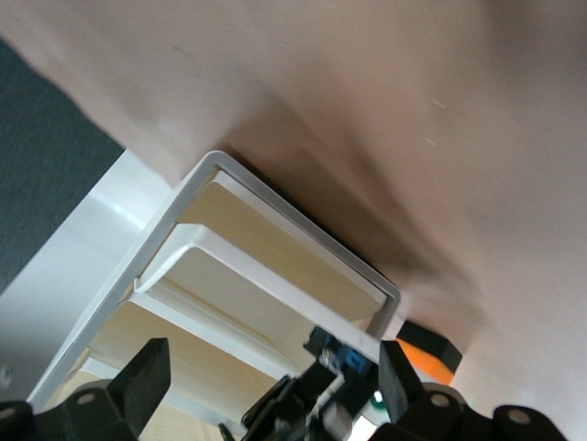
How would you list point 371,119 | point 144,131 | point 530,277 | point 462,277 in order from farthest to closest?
point 144,131 > point 462,277 > point 530,277 > point 371,119

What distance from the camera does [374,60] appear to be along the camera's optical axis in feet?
0.480

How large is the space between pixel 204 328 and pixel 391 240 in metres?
0.192

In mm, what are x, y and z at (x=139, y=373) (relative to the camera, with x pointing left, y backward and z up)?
(54, -122, -51)

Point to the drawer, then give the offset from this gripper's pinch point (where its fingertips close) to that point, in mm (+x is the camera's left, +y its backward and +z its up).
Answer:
(275, 286), offset (6, -111, 15)

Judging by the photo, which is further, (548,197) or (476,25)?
(548,197)

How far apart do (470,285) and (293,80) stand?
0.217m

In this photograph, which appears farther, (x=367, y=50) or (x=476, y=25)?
(x=367, y=50)

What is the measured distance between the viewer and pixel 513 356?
15.31 inches

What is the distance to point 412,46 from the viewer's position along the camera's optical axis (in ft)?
0.427

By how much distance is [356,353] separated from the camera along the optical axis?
1.047 ft

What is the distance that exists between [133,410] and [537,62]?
0.171 m

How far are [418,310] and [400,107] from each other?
358mm

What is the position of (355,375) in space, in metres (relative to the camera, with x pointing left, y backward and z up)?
(-0.052, -0.310, -0.132)

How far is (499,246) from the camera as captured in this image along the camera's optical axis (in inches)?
8.40

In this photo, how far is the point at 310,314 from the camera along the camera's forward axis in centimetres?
29.3

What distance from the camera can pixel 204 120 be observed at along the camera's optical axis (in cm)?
32.3

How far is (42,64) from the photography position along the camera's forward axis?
0.509 meters
